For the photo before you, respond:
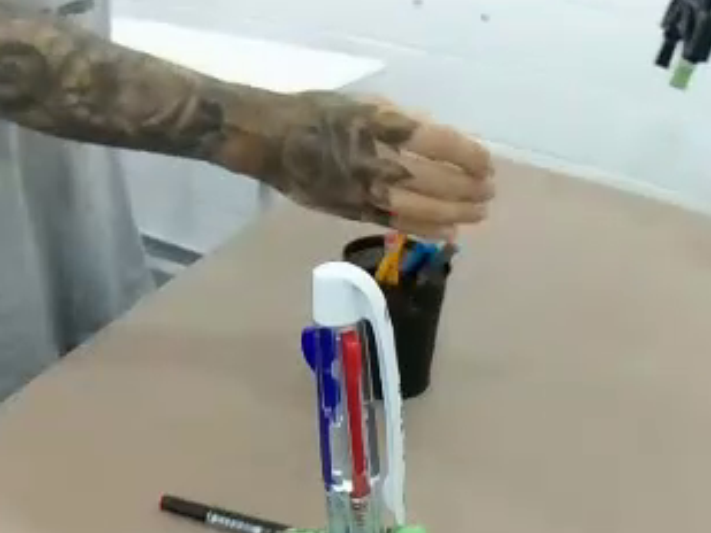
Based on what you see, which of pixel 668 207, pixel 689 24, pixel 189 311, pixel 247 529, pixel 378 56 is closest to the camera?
pixel 247 529

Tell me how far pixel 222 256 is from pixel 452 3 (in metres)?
1.451

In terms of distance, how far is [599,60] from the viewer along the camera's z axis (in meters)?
1.931

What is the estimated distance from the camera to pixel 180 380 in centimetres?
59.7

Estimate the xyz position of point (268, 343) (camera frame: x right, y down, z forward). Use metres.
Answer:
(-0.069, 0.061, 0.659)

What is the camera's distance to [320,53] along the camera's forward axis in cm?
167.8

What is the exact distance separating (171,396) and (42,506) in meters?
0.139

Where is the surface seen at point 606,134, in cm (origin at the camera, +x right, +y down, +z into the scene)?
(62.0, -33.5, 199.2)

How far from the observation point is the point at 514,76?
2.038 metres

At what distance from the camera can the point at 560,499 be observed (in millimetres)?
529

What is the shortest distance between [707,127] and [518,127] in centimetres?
47.8

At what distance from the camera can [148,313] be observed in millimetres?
674

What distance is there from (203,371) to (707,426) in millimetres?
405

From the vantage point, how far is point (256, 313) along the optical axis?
0.696 m

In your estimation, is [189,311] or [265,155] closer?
[265,155]

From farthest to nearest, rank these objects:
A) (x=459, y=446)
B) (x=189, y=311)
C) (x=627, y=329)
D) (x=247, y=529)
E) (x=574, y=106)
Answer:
(x=574, y=106)
(x=627, y=329)
(x=189, y=311)
(x=459, y=446)
(x=247, y=529)

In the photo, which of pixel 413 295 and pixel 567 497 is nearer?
pixel 567 497

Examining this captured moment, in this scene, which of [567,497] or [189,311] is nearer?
[567,497]

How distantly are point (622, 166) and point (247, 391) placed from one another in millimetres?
1634

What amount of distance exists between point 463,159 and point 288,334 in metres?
0.242

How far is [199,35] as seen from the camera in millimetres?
1752

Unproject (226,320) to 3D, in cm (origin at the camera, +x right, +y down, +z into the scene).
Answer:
(-10.6, 4.4, 67.9)

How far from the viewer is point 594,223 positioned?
98.9cm
